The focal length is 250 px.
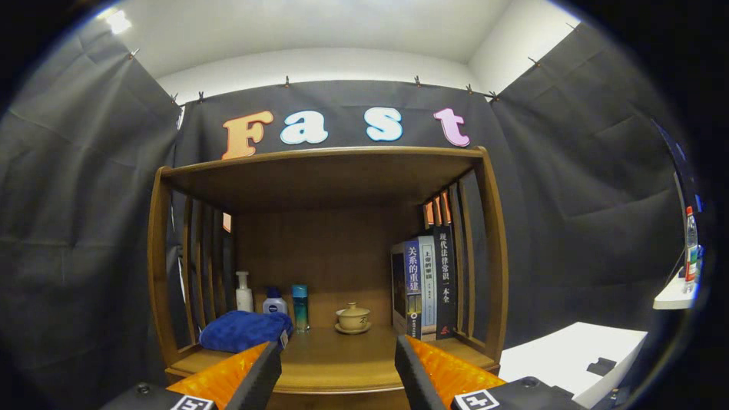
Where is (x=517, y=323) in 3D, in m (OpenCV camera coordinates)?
(0.862, 0.680, 1.034)

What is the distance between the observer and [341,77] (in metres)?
1.546

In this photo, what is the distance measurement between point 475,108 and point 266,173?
157.2 centimetres

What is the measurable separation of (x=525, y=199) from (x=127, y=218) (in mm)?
2063

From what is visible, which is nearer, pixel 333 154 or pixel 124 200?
pixel 333 154

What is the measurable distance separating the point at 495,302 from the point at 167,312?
0.578 meters

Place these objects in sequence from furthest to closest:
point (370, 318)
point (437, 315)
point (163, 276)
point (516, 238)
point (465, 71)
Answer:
point (465, 71) → point (516, 238) → point (370, 318) → point (437, 315) → point (163, 276)

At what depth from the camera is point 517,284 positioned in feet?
3.608

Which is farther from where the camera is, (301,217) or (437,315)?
(301,217)

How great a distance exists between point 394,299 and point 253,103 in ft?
4.929

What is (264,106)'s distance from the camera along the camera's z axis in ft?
4.498

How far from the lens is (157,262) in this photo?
0.313 meters

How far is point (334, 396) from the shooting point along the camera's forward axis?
10.47 inches

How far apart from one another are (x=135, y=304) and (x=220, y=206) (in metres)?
0.752

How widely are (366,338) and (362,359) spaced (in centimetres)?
13.3

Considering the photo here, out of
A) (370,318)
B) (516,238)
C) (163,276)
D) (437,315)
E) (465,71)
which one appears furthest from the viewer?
(465,71)

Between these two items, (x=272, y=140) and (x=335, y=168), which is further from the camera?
(x=272, y=140)

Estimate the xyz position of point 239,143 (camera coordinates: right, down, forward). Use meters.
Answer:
(-0.704, -0.433, 1.297)

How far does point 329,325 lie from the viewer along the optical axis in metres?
0.635

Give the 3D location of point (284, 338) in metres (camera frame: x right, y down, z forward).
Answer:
(-0.177, 0.343, 0.473)

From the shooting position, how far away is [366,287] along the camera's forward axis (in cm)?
68.0

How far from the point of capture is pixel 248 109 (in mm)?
1362

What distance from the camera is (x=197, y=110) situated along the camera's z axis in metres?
1.358
